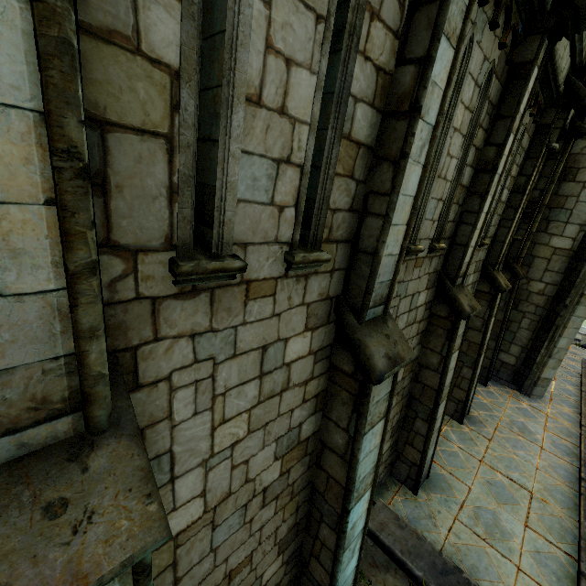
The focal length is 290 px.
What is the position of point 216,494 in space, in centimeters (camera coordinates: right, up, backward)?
(-69, -183, -265)

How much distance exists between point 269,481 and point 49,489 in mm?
2449

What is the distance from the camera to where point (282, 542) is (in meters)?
3.86

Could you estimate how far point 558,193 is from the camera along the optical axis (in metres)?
9.86

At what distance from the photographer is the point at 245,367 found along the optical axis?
2.48 metres

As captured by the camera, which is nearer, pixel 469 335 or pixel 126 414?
pixel 126 414

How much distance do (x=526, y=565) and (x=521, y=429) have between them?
4.59 m

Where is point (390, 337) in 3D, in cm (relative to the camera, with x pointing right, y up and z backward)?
(112, -51, -337)

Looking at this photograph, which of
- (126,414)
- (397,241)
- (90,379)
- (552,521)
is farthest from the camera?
(552,521)

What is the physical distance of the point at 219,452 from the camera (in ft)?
8.29

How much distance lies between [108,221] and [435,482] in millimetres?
8442

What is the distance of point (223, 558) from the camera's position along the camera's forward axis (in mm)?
3012

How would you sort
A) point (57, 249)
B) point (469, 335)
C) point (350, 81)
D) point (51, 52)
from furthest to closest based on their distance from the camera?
point (469, 335)
point (350, 81)
point (57, 249)
point (51, 52)

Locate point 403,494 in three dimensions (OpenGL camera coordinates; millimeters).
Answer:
(2429, -4444, -6449)

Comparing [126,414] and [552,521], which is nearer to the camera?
[126,414]

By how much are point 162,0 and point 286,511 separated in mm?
4738

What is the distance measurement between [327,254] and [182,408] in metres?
1.71

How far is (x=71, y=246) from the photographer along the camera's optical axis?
111cm

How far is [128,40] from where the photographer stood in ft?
4.14

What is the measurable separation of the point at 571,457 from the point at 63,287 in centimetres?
1233

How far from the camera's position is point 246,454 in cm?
282

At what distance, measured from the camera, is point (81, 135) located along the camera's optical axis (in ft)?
3.37
